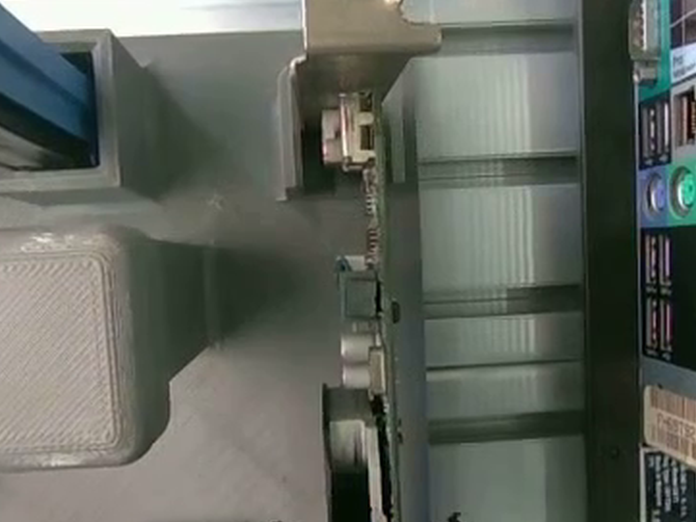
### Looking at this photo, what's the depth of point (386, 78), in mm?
130 millimetres

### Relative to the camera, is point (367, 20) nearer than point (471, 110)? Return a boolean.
true

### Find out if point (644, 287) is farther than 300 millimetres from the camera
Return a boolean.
false

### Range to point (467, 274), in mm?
235 millimetres

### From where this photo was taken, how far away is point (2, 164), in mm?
180 millimetres

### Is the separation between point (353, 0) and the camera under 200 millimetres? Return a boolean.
true

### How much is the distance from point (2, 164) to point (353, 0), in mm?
111 millimetres

